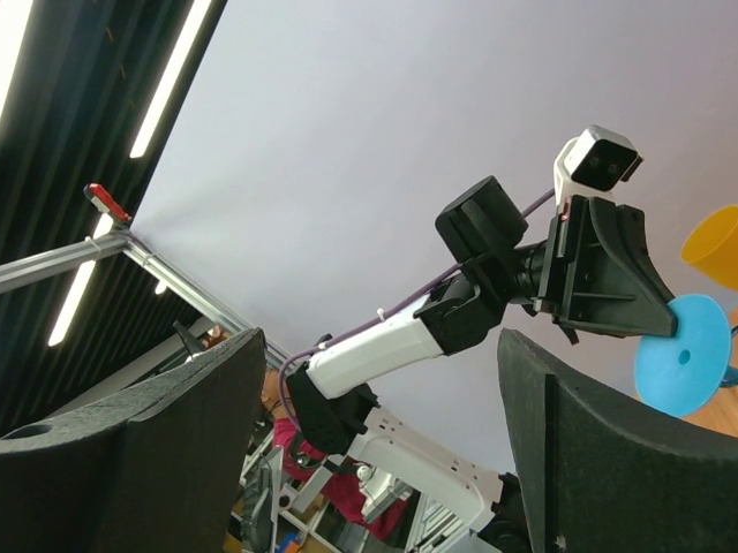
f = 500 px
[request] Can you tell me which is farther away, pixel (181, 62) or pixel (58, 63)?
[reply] pixel (181, 62)
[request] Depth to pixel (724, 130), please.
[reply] 0.68 meters
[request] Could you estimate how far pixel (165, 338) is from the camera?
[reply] 4.96 meters
